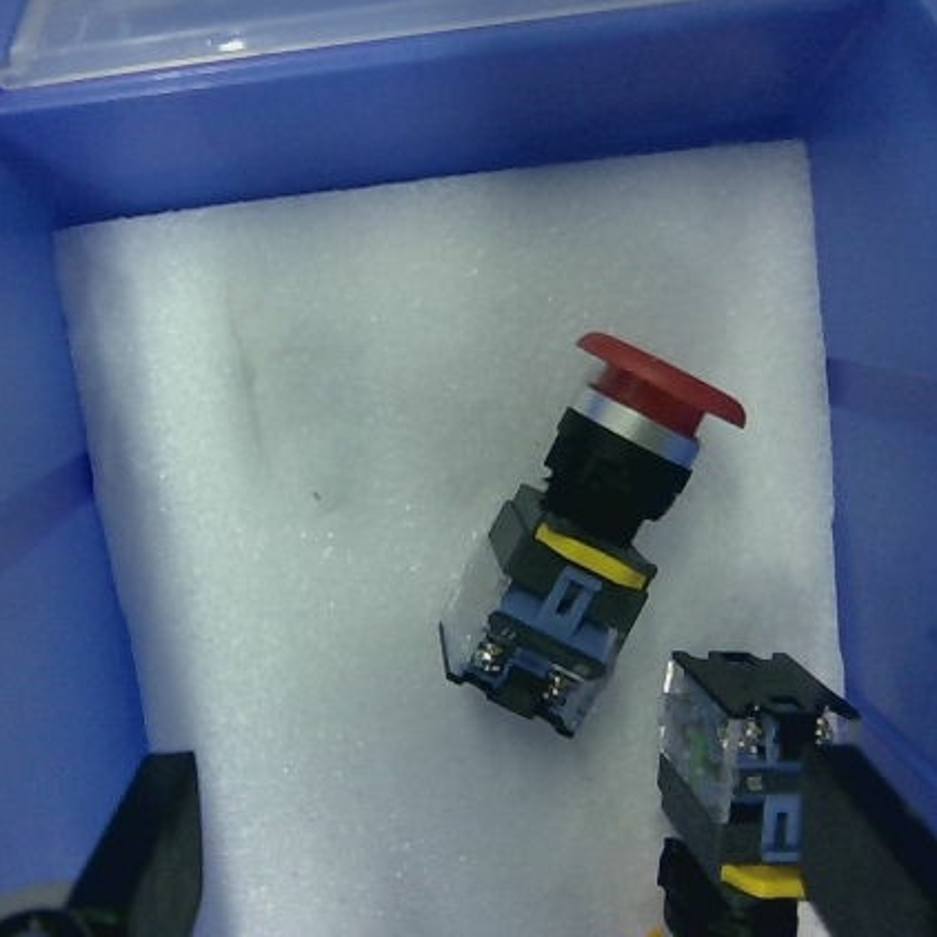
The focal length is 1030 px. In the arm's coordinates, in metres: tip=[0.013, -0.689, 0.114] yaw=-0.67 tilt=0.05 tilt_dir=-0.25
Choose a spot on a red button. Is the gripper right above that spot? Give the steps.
Red button: at (596, 538)
Where the gripper would land: (464, 664)
Gap right in the image ≈ 0.027 m
Gap up in the image ≈ 0.026 m
Image right, in the arm's axes = (cos(yaw), sin(yaw)) = (cos(-0.67), sin(-0.67)) = (0.784, -0.621)
Image up, in the arm's axes = (-sin(yaw), cos(yaw)) = (0.621, 0.784)
Move = gap right · image right + gap up · image up = 0.027 · (0.784, -0.621) + 0.026 · (0.621, 0.784) = (0.037, 0.004) m
New position = tip + move = (0.013, -0.689) + (0.037, 0.004) = (0.050, -0.685) m
Distance to move = √(0.037² + 0.004²) = 0.037 m
Lined up (within 0.02 m)? 0.037 ≥ 0.02, so no
